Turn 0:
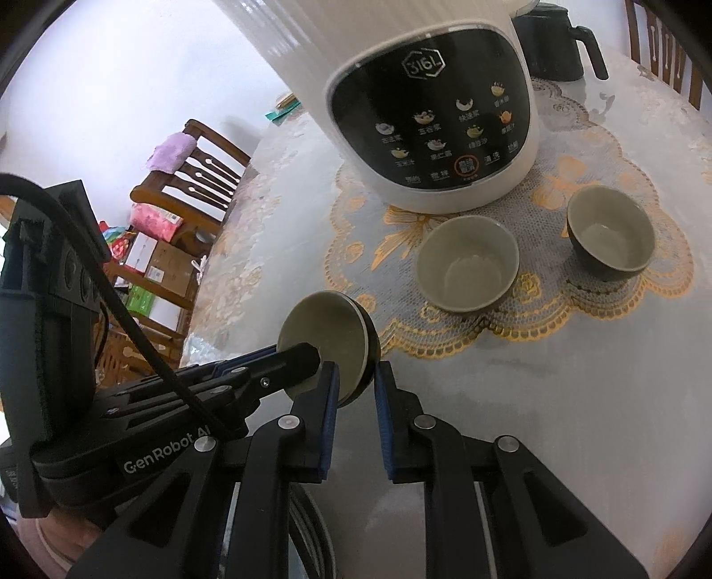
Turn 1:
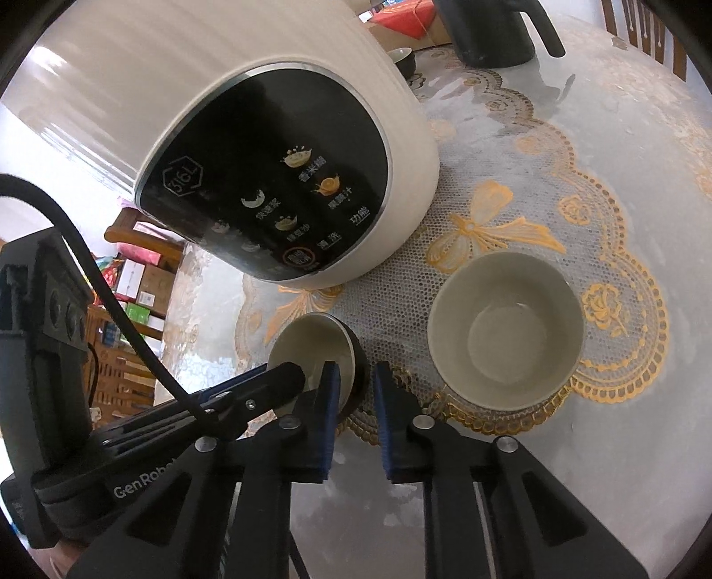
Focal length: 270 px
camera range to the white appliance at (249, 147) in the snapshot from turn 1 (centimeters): 8
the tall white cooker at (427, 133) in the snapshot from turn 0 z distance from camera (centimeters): 12
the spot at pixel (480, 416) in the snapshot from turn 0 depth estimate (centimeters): 13
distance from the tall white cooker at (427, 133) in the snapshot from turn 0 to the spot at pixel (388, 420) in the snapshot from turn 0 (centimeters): 13
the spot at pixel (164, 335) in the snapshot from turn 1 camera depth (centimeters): 37
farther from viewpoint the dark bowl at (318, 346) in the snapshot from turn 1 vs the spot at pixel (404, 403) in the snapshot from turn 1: dark bowl at (318, 346) in the snapshot from turn 1
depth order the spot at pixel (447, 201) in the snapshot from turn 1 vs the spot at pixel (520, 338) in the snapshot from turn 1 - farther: spot at pixel (447, 201) in the snapshot from turn 1
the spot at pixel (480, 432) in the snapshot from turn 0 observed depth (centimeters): 12
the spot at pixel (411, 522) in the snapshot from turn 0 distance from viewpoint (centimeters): 11
